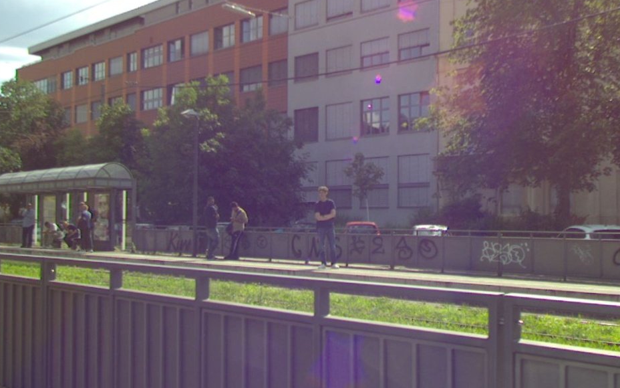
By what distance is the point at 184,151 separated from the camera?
3836 cm

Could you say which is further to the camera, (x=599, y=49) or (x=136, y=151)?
(x=136, y=151)

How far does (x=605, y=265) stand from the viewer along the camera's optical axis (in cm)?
1277

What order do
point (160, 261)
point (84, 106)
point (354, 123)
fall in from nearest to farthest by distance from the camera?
point (160, 261), point (354, 123), point (84, 106)

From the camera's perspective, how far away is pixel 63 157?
53.1 m

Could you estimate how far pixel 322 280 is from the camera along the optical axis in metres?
14.4

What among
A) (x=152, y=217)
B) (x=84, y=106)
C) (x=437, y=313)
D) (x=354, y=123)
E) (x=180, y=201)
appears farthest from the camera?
(x=84, y=106)

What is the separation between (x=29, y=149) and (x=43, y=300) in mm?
43704

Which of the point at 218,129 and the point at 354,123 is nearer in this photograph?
the point at 218,129

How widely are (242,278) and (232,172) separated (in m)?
21.9

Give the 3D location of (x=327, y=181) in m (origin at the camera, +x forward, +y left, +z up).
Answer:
(51.42, -1.33, 0.93)

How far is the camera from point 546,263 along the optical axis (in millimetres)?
13561

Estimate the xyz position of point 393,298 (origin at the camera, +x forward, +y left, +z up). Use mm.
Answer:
(13089, -1636, -2002)

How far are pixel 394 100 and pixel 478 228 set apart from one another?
20717mm

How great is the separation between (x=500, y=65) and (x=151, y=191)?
23533mm

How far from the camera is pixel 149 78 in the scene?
6787 cm

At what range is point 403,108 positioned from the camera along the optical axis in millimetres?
47962

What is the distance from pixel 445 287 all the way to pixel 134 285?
768 centimetres

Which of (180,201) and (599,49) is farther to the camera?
(180,201)

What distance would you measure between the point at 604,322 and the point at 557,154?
17.4 meters

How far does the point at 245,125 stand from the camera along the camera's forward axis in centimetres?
3947

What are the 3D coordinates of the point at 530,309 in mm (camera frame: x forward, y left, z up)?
(11157, -3727, -1887)

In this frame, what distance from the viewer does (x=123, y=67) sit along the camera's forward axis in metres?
71.1
